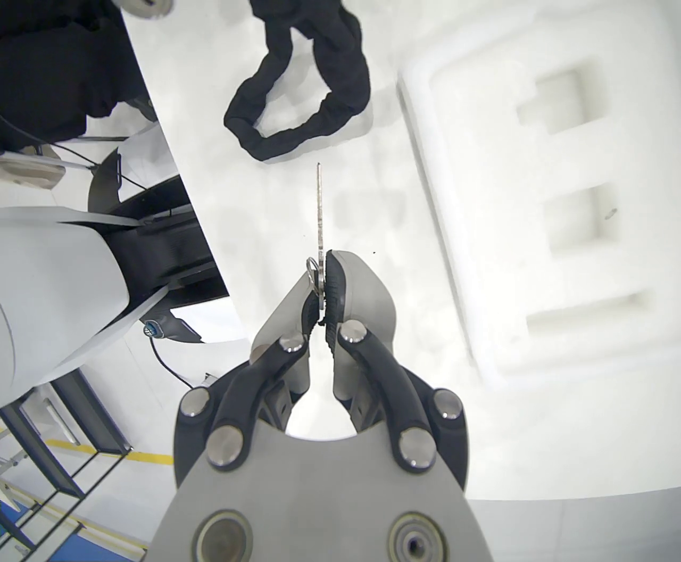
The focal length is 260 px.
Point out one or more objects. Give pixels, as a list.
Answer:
- key [320, 213]
- small ring [310, 264]

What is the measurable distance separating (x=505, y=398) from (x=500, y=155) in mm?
270

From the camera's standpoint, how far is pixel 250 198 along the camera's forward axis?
0.29m

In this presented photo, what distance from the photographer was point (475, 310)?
0.23 meters

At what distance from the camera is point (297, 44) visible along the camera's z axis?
22.7cm

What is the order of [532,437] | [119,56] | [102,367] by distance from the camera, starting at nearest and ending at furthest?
[532,437] → [119,56] → [102,367]

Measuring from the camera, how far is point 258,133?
0.833 feet

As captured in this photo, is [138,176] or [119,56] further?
[138,176]

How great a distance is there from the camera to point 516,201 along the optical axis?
0.19 m

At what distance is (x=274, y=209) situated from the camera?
291mm

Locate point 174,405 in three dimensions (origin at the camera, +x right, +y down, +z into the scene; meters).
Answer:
(-0.860, 0.744, 1.385)

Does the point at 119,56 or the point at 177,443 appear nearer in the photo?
the point at 177,443

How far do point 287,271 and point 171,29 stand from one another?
11.57 inches

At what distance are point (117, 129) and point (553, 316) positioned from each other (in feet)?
4.64

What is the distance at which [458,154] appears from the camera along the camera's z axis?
0.19 metres

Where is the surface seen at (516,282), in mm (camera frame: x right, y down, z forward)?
(161, 9, 212)

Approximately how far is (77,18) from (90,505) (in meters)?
3.77

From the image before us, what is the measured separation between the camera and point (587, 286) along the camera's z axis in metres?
0.20
